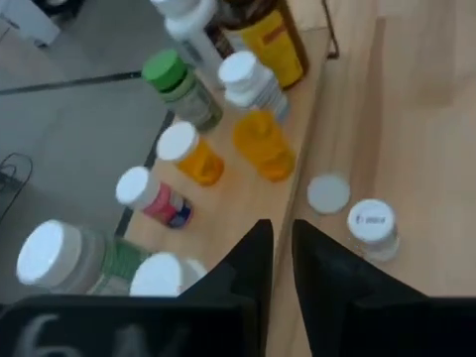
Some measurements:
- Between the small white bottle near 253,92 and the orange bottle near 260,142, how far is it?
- Roughly 56 mm.
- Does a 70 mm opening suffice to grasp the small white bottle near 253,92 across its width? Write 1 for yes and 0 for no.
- 1
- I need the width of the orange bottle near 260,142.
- Roughly 39 mm.
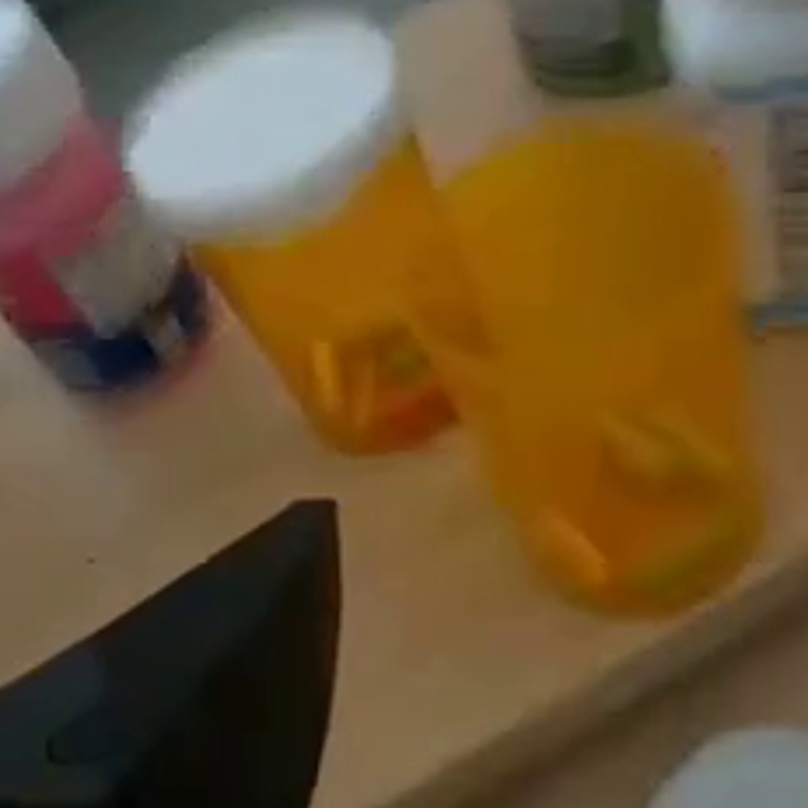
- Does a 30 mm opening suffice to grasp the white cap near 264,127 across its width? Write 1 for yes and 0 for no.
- 0
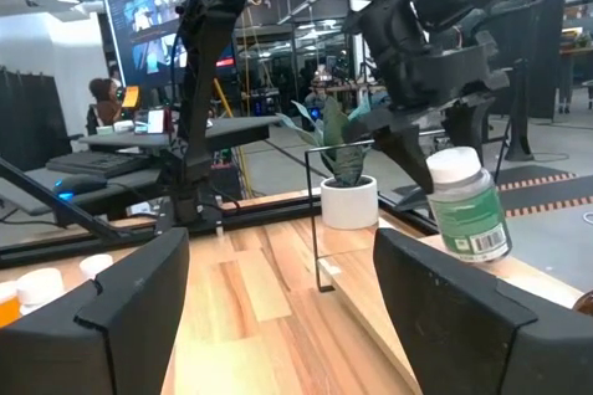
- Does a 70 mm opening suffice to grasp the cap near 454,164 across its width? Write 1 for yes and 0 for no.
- 1
